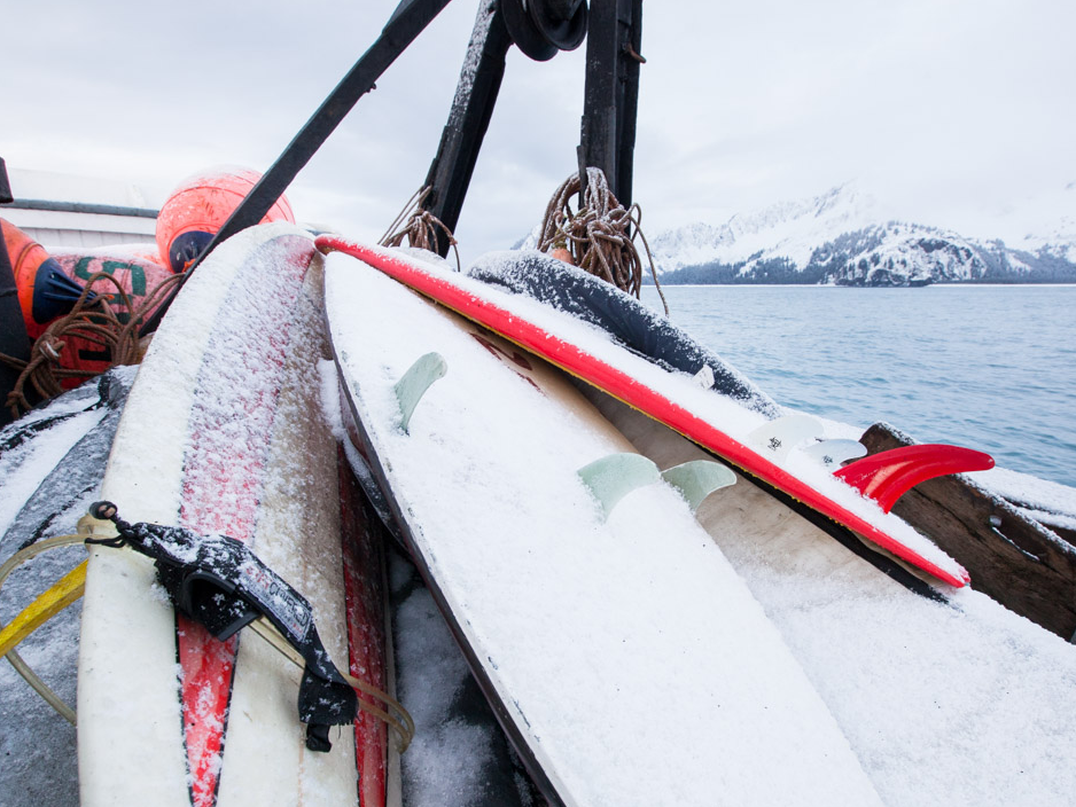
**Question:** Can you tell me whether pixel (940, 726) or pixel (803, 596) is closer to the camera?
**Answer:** pixel (940, 726)

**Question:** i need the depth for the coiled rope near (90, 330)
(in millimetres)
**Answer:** 1640 millimeters

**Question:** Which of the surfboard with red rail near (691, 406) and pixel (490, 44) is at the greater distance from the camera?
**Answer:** pixel (490, 44)

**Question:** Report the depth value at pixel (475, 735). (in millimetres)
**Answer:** 907 millimeters

